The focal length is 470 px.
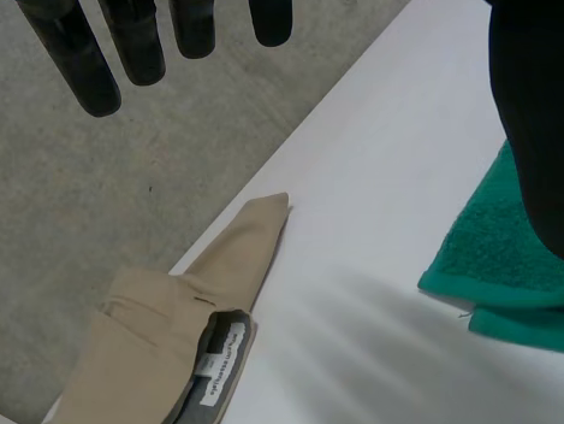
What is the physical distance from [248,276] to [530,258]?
0.250 m

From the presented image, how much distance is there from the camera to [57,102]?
608 mm

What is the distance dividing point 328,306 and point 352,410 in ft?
0.297

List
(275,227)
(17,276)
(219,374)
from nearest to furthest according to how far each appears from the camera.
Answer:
(219,374) < (275,227) < (17,276)

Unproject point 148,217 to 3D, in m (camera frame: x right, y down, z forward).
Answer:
(-0.189, 0.008, 0.672)

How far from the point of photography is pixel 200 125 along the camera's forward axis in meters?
0.681

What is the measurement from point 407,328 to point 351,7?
61.2 centimetres

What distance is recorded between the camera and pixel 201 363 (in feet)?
1.266

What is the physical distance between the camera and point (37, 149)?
0.608 m

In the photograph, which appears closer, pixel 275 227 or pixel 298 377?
pixel 298 377

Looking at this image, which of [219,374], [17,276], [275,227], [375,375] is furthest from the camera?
[17,276]

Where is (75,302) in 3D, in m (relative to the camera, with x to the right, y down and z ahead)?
(-0.286, 0.126, 0.651)

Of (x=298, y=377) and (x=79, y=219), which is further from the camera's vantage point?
(x=79, y=219)

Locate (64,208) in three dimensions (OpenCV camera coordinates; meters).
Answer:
(-0.290, -0.004, 0.629)

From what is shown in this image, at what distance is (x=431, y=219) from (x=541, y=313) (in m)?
0.116

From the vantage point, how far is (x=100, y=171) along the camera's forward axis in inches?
25.17

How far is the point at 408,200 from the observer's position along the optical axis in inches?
14.20

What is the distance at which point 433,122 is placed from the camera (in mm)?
417

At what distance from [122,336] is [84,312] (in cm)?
28.4

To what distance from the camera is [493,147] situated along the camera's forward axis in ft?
1.086

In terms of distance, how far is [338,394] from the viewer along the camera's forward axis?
0.904 ft

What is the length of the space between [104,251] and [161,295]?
10.47 inches

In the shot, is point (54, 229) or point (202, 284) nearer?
point (202, 284)
